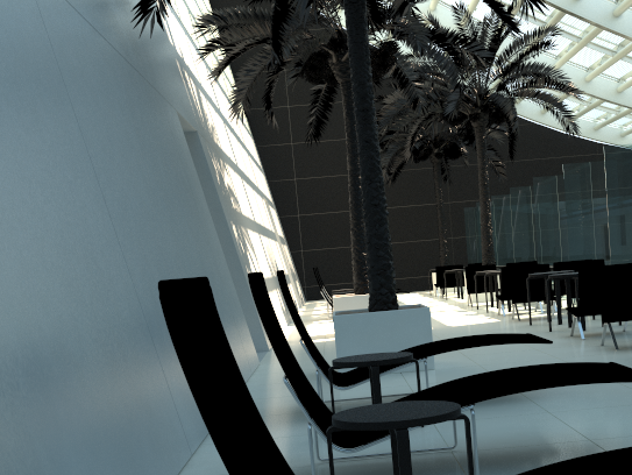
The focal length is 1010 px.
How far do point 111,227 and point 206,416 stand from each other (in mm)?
4232

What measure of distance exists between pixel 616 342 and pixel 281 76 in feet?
86.4

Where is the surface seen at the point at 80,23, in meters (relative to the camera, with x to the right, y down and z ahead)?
(-1.75, -1.57, 8.01)

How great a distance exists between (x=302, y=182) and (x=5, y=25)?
30.1 metres

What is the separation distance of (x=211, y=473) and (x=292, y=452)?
0.64 m

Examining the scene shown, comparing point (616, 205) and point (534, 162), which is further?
point (534, 162)

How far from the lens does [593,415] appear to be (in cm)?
667

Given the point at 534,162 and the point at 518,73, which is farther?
the point at 534,162

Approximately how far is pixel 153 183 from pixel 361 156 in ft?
9.26

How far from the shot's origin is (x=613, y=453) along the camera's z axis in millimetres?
3269

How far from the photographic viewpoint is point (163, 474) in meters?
5.57

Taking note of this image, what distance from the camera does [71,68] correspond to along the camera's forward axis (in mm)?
7030

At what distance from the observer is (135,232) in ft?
23.9

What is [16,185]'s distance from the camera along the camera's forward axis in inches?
187

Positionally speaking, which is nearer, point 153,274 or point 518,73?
point 153,274

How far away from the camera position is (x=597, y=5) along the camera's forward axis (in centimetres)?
2296

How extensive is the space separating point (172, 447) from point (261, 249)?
47.2ft

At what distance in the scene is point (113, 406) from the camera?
5032 mm

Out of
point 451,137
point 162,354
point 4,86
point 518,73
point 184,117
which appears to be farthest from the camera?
point 451,137

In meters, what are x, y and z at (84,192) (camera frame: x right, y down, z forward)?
(-1.34, -0.25, 6.09)

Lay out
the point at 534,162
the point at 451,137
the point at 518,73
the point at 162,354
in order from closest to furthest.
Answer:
the point at 162,354, the point at 518,73, the point at 451,137, the point at 534,162

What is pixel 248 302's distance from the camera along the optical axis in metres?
14.8

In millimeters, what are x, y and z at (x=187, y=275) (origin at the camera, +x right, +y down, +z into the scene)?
(-1131, 346, 9127)
